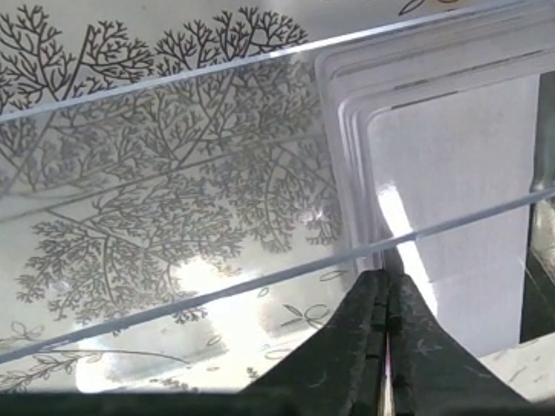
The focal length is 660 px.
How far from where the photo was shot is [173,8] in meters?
0.130

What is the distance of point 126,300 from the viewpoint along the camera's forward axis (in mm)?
176

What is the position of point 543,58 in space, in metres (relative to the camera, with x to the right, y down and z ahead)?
(0.052, -0.030, 0.123)

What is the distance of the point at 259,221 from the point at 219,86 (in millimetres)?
39

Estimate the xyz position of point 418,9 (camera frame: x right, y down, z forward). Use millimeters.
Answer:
(30, -43, 138)

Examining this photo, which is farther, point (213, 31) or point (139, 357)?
point (139, 357)

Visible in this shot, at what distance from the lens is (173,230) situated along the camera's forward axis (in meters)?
0.165

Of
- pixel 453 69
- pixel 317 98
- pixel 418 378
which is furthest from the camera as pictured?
pixel 317 98

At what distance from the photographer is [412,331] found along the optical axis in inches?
3.99

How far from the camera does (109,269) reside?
0.553 ft

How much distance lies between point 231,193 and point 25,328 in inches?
2.47

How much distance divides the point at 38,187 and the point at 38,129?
1.5cm

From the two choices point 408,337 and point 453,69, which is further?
point 453,69

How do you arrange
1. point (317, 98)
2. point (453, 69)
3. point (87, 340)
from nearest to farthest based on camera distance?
point (453, 69), point (317, 98), point (87, 340)

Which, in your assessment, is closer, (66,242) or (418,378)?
(418,378)

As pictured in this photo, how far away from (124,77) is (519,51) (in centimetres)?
7.9

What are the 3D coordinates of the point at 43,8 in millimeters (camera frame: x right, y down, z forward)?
(-41, -36, 127)

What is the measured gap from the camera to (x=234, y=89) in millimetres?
143

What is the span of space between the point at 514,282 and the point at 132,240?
0.092m

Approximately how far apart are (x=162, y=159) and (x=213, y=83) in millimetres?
22

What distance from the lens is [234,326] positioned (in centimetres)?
19.1

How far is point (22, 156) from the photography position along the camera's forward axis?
0.145m

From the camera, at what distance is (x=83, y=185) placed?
152 mm
